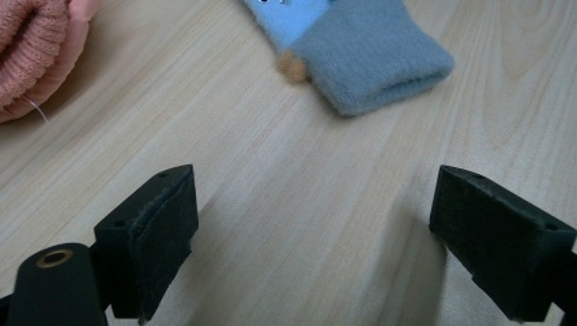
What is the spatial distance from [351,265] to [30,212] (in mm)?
115

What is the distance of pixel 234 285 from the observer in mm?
94

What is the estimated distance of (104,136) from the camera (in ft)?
0.395

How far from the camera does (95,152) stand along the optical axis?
0.117 metres

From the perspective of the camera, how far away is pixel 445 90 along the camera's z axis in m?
0.133

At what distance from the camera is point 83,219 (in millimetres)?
104

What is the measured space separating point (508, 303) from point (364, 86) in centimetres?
8.1

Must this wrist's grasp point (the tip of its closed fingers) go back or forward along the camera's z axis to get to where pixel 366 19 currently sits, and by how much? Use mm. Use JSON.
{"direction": "forward", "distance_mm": 18}

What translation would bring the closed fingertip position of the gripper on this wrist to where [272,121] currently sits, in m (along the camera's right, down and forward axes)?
(-0.016, -0.025, 0.011)

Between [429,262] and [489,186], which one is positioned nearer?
[489,186]

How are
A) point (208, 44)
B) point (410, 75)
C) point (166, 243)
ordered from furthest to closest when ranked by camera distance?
point (208, 44) > point (410, 75) > point (166, 243)

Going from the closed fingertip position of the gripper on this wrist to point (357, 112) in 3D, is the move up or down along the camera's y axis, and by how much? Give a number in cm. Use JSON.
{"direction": "up", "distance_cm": 2.8}

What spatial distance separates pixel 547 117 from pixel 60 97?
21.2cm

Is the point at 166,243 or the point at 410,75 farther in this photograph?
the point at 410,75

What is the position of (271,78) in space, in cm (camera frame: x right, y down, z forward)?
(-0.8, -3.9, 13.5)

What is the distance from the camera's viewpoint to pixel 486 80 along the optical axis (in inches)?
5.32

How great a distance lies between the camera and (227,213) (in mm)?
106

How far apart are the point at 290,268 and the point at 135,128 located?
8.5 cm

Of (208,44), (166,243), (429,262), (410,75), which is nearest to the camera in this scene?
(166,243)

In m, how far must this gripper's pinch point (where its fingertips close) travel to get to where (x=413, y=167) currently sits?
0.039

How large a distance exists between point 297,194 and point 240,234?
0.081ft

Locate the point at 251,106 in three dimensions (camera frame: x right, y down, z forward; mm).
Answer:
(-16, -24, 128)

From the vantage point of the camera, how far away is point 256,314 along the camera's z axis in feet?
0.298

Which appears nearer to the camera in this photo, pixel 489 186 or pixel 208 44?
pixel 489 186

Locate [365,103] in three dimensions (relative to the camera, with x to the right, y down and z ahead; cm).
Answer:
(3.0, -2.4, 11.7)

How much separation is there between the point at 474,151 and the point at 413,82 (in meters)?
0.037

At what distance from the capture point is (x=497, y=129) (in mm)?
123
